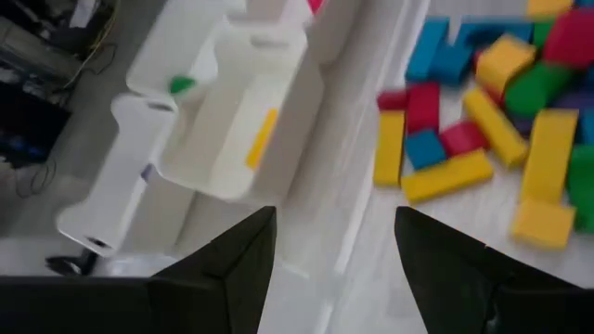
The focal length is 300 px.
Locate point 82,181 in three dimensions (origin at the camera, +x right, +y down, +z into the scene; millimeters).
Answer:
(-1498, 76, 2050)

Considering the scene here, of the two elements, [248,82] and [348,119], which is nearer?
[348,119]

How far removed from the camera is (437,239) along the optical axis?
0.251 ft

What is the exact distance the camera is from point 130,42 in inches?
94.77

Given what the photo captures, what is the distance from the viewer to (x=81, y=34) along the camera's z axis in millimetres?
2600

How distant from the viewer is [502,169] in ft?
0.90

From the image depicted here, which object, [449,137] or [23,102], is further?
[23,102]

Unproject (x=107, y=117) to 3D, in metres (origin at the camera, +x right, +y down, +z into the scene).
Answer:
(-1.408, -0.388, 2.181)

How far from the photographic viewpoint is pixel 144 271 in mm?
405

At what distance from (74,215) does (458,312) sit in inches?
18.54

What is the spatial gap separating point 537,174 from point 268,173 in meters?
0.23

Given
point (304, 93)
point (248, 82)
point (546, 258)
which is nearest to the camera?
point (546, 258)

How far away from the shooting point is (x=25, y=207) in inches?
88.03

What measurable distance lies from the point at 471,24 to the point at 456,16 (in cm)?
5.5

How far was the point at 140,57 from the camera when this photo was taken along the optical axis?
0.43 meters

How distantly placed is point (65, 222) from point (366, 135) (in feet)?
1.30

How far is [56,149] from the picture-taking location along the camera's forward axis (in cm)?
233.0

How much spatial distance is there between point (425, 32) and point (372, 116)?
0.362ft

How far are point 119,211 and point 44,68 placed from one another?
2.87 metres

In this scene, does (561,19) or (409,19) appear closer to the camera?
(561,19)

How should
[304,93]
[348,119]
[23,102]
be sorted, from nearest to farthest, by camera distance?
[304,93] < [348,119] < [23,102]

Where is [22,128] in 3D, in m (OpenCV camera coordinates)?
(-2.077, -0.314, 2.232)

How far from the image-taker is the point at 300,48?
1.100 ft
